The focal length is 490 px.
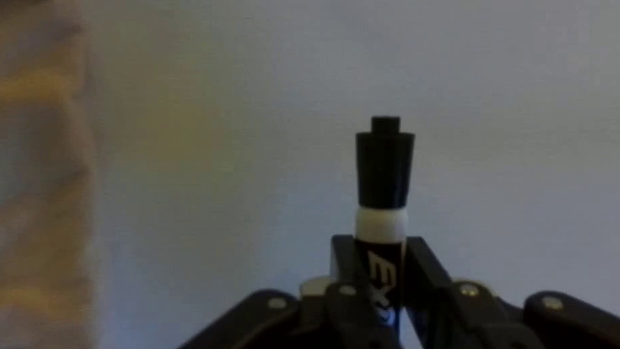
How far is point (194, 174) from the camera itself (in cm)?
20.6

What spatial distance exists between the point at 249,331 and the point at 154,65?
131 mm

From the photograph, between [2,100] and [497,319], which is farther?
[2,100]

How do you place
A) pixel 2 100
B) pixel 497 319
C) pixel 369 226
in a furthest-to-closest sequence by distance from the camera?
pixel 2 100
pixel 369 226
pixel 497 319

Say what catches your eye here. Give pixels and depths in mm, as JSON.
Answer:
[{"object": "black marker", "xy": [385, 171], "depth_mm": 147}]

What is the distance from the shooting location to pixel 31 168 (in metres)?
0.199

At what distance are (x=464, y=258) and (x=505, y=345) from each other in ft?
0.404

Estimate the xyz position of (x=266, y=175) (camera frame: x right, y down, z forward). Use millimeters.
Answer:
(-19, 0, 207)

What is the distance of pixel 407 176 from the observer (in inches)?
5.90

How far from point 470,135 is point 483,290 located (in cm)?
9.4

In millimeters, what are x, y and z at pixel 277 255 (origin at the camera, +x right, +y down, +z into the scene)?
(-14, 35, 213)

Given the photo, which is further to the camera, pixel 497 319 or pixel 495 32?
pixel 495 32

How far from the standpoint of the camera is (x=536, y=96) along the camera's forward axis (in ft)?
0.680

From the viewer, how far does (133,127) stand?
202 mm

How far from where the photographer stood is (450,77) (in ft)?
0.670

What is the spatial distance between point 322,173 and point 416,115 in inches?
1.78

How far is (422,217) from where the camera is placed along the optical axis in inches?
8.40

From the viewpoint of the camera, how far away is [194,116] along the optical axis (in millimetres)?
202
